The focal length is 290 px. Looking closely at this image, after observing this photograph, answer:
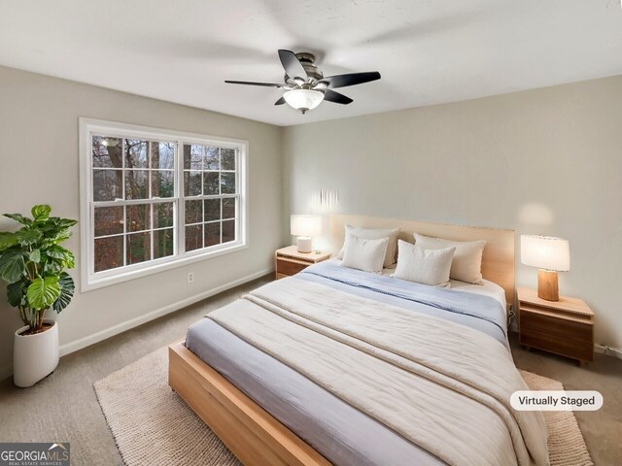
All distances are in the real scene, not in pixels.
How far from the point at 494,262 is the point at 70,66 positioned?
407 centimetres

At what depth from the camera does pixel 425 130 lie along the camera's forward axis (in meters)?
3.33

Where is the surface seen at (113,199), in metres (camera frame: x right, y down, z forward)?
(-1.98, -0.34, 2.92)

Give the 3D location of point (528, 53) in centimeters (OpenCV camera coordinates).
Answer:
(148, -122, 198)

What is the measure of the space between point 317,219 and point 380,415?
9.82ft

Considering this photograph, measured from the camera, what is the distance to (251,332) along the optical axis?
190 centimetres

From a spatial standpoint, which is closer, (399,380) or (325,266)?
(399,380)

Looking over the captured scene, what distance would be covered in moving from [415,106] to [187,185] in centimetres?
285

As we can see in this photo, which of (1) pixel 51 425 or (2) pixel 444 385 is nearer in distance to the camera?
(2) pixel 444 385

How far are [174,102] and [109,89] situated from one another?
622mm

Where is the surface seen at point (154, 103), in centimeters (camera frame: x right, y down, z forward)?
(-164, -136, 305)

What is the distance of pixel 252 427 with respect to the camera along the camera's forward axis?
145 cm

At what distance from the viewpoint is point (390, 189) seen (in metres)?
3.65

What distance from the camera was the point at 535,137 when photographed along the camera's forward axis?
2.73 metres

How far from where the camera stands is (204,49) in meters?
1.92

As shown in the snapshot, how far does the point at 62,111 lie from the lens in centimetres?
245

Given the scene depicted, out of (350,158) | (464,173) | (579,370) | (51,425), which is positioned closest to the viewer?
(51,425)

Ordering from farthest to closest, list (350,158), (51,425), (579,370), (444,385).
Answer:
(350,158) > (579,370) > (51,425) > (444,385)

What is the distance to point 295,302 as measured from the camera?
231 centimetres

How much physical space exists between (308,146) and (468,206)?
236 centimetres

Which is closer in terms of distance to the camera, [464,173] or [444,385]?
[444,385]

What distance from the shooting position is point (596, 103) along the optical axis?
8.03 feet

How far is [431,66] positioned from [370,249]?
1.77 metres
